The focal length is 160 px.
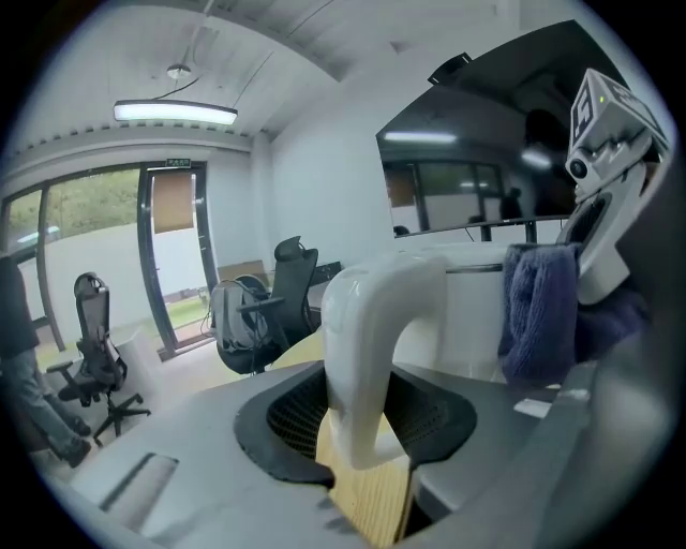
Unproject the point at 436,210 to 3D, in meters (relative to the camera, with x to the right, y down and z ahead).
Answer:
(0.427, -0.306, 0.680)

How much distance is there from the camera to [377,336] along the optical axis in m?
0.067

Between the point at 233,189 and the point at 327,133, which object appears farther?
the point at 233,189

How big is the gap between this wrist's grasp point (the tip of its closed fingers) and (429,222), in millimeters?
807

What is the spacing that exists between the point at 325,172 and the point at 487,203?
4.559 feet

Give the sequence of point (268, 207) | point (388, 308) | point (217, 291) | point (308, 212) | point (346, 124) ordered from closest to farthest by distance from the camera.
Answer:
point (388, 308) → point (217, 291) → point (346, 124) → point (308, 212) → point (268, 207)

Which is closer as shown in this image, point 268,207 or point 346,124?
point 346,124

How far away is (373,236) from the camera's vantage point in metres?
1.264

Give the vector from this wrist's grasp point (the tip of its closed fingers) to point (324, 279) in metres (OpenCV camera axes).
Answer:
(-0.199, -0.017, 1.257)

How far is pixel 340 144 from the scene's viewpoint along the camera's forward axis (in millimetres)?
1235

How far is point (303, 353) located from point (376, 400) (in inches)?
14.42

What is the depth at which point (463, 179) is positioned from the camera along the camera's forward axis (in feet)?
1.716

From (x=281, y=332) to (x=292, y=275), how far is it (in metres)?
0.461

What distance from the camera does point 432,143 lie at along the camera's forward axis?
22.54 inches

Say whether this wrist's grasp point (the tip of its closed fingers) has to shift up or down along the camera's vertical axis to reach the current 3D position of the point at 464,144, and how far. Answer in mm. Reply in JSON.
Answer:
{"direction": "up", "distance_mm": 584}

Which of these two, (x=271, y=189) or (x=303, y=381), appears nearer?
(x=303, y=381)

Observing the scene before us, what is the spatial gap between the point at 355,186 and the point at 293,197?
2.874 ft

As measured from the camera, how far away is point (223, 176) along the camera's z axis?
5.643 ft

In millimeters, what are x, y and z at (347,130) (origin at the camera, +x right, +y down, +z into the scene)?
(10, -1288, 1152)

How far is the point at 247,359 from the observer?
0.682 meters

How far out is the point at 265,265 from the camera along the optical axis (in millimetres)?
2113

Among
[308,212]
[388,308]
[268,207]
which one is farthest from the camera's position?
[268,207]

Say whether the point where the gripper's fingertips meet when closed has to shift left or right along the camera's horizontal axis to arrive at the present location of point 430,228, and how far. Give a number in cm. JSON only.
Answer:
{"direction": "right", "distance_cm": 41.0}

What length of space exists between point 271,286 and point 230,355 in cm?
106.4

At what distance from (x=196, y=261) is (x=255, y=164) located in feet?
5.107

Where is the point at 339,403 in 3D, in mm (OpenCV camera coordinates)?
(-4, 75, 79)

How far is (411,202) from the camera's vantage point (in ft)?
2.594
